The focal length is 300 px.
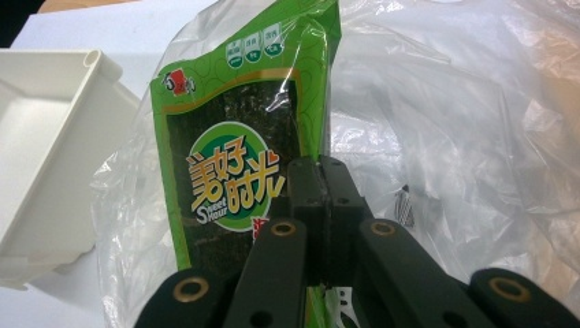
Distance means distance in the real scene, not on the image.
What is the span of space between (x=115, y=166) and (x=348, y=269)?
27.1 cm

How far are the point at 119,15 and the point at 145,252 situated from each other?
0.338m

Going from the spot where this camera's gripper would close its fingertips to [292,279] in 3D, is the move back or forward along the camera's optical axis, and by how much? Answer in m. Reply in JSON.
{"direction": "back", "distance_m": 0.056}

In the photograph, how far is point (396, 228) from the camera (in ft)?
0.237

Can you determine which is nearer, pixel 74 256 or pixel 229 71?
pixel 229 71

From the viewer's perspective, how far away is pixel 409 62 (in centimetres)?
22.7

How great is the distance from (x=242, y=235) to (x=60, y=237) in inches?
8.16

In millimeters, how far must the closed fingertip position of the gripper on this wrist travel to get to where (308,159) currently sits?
8

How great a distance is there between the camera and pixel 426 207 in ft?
0.629

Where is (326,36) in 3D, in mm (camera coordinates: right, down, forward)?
(14, -47, 110)

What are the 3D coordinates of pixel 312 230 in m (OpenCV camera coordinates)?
(0.006, 0.018, 0.081)

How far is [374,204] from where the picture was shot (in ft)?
0.669

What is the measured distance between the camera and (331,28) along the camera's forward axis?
0.115m

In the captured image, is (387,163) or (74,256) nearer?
(387,163)

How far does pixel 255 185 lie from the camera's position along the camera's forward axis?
12.9 centimetres

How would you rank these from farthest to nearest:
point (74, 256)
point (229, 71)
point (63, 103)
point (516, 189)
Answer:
point (63, 103), point (74, 256), point (516, 189), point (229, 71)

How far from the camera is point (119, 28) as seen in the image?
1.309 feet

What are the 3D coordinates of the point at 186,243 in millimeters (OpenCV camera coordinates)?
(-56, 43, 160)

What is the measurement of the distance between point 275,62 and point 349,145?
0.393 feet

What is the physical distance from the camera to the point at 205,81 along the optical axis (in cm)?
14.6

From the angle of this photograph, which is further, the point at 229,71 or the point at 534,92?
the point at 534,92

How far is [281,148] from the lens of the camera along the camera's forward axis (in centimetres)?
12.1

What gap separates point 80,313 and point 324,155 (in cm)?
28.4

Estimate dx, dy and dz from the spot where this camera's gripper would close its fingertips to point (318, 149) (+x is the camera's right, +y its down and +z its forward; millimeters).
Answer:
(2, -12, 3)

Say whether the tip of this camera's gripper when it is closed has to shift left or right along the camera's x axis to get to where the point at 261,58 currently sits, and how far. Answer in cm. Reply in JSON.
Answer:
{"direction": "left", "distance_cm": 2.0}

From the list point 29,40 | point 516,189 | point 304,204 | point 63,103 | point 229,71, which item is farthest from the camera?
point 29,40

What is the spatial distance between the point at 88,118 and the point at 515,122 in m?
0.320
